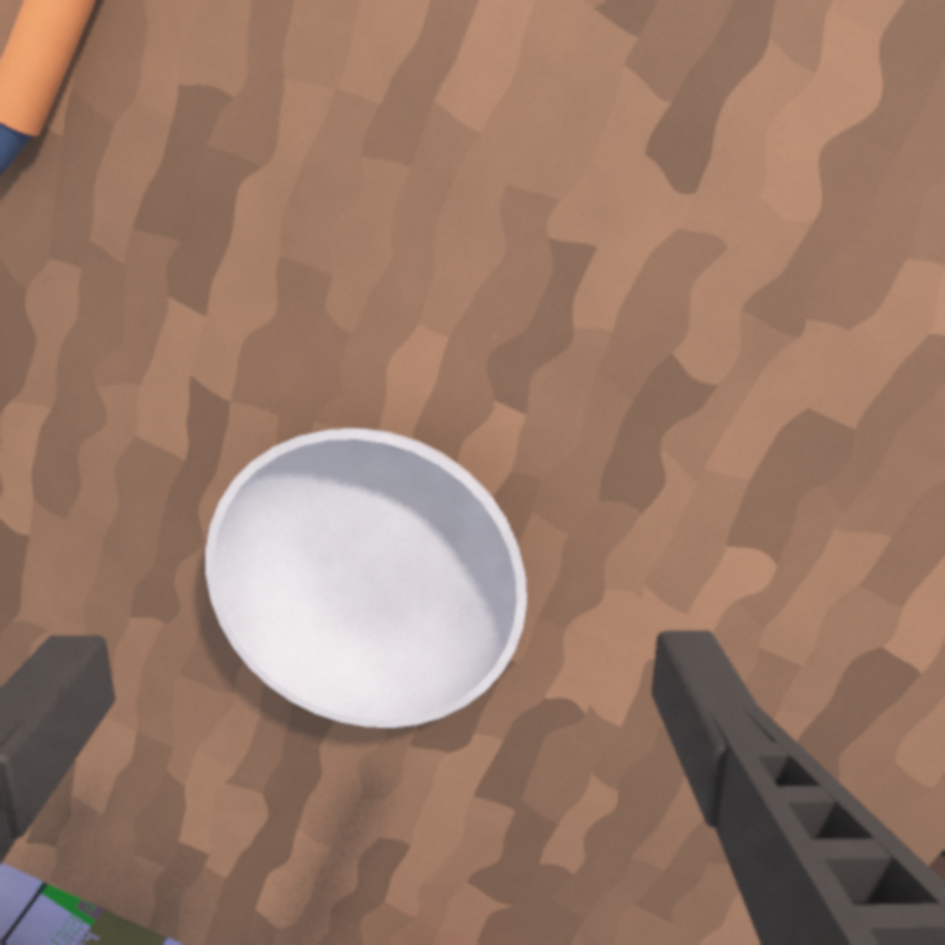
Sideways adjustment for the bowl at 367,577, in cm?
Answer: Left: 2.0 cm.
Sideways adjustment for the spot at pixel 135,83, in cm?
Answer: Left: 8.5 cm.
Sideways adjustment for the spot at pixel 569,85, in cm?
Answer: Right: 4.6 cm.
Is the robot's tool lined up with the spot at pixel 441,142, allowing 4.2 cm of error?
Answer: No.
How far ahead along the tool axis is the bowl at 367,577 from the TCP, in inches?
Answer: 5.7 in.
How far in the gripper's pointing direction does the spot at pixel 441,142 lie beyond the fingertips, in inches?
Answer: 5.6 in.
